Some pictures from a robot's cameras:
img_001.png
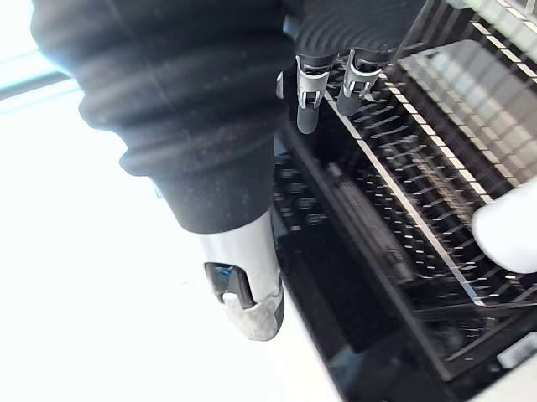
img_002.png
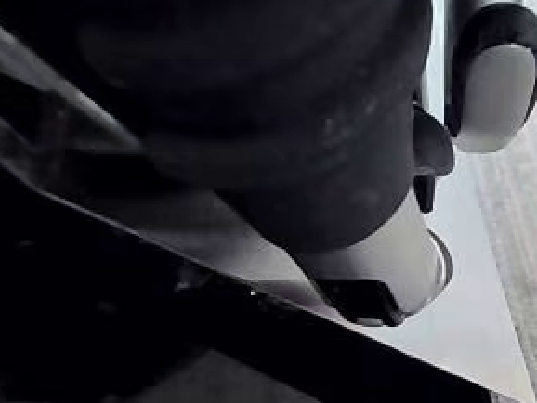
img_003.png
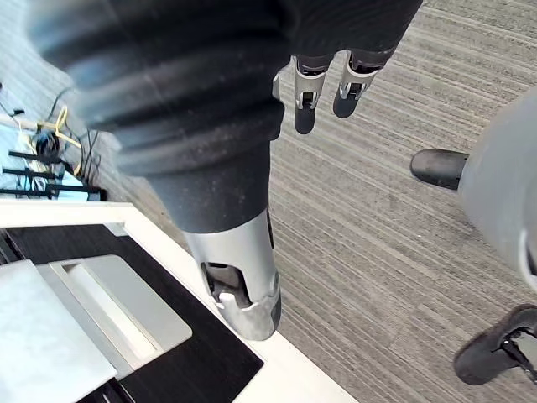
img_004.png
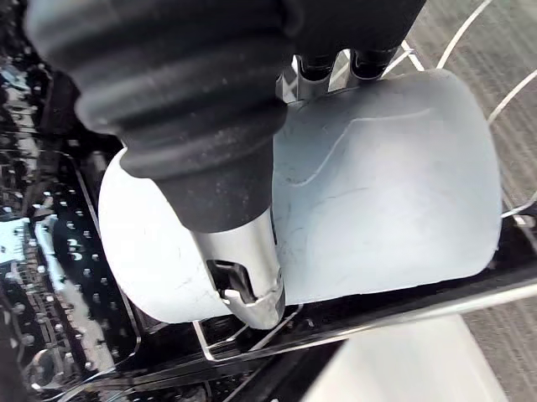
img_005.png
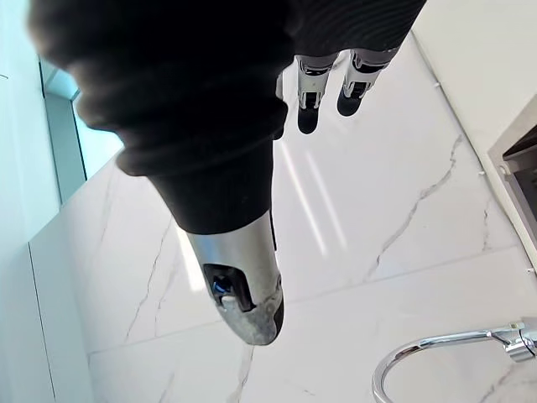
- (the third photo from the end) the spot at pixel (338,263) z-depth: 59.6 cm.
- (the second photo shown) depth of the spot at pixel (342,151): 6.3 cm.
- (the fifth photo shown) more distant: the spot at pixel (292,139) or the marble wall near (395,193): The spot at pixel (292,139).
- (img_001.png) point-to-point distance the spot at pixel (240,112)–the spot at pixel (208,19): 1.7 cm.
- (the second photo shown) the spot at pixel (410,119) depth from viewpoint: 7.3 cm.
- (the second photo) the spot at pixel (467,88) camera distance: 12.6 cm.
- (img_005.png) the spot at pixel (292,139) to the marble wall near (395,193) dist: 30.8 cm.
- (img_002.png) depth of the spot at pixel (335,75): 5.7 cm.
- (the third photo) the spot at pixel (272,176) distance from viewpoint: 67.4 cm.
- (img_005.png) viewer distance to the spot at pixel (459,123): 52.6 cm.
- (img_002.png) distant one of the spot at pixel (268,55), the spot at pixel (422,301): The spot at pixel (422,301).
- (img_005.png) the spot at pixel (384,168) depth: 60.0 cm.
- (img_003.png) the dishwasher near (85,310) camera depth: 48.6 cm.
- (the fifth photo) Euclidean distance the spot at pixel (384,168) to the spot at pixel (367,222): 13.6 cm.
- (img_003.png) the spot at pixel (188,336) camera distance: 57.5 cm.
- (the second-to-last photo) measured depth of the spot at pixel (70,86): 17.4 cm.
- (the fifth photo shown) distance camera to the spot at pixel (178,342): 89.2 cm.
